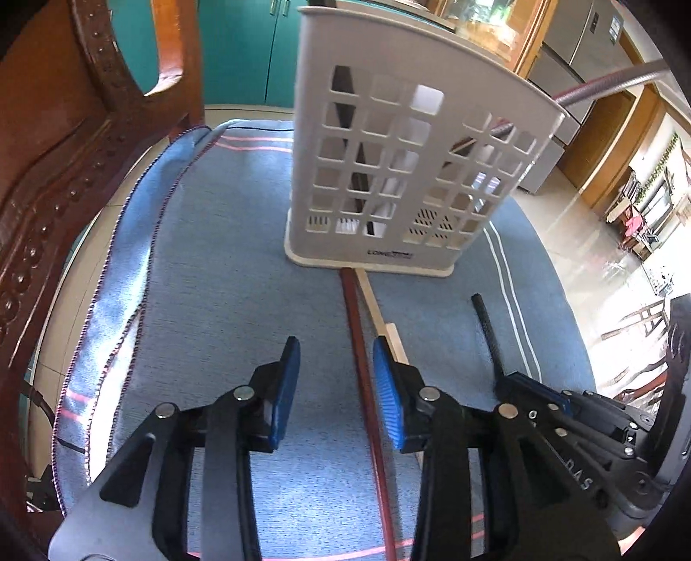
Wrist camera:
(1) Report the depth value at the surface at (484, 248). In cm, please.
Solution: 22.3 cm
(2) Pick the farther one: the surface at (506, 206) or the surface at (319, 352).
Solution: the surface at (506, 206)
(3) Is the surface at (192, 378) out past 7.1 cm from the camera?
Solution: yep
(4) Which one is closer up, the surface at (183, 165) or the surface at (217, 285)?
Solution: the surface at (217, 285)
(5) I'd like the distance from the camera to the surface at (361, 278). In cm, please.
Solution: 18.1 cm
